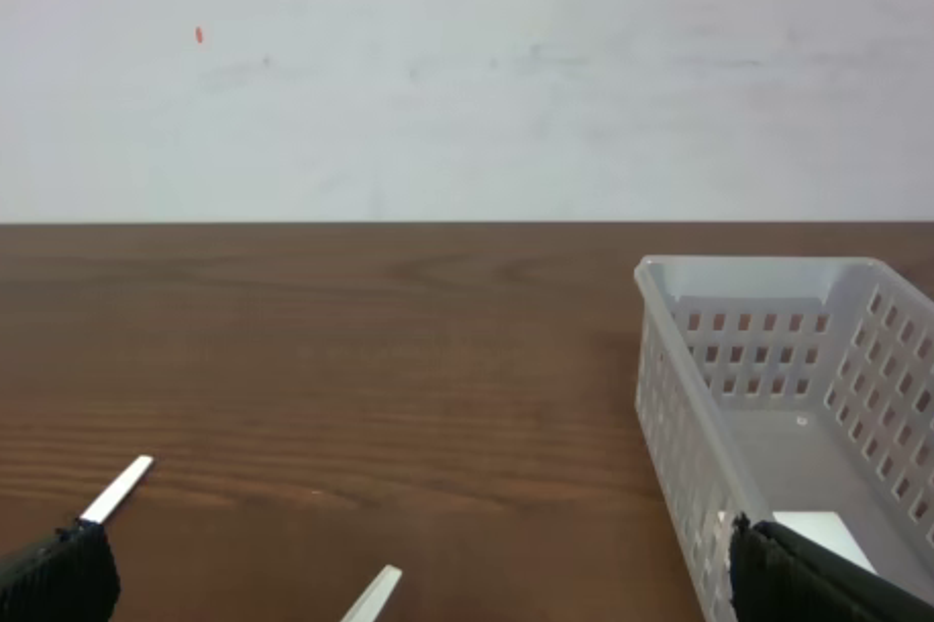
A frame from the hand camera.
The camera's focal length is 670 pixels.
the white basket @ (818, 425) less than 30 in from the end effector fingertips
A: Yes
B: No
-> A
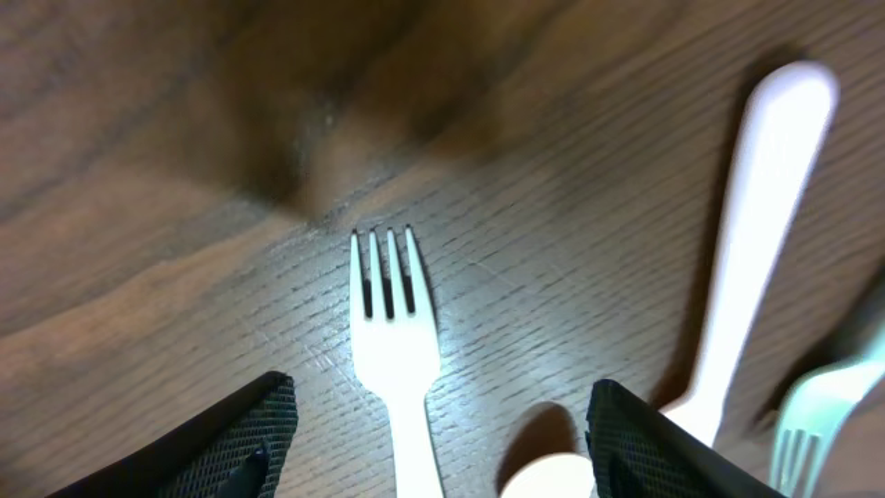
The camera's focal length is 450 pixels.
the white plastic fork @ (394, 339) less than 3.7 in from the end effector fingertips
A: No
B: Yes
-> B
